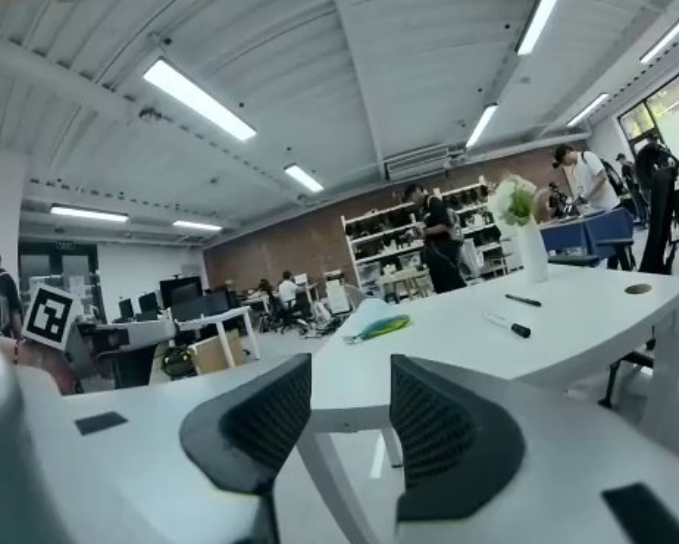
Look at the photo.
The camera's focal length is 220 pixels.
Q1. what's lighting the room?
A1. Mostly bright ceiling strip lights

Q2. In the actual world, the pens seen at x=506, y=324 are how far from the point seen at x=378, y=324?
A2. 1.0 feet.

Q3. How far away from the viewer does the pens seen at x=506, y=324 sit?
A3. 1.2 feet.

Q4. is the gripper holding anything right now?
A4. No, there's nothing between the two black fingers.

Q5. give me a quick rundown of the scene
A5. A two-fingered black gripper faces a white table with a couple of pens, a colorful item and a white vase of flowers on it. Behind it is a busy open workspace with people, desks with monitors and a stocked white shelving unit against a brown wall.

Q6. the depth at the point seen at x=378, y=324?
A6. 1.9 feet.

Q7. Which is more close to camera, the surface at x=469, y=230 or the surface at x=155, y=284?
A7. The surface at x=469, y=230.

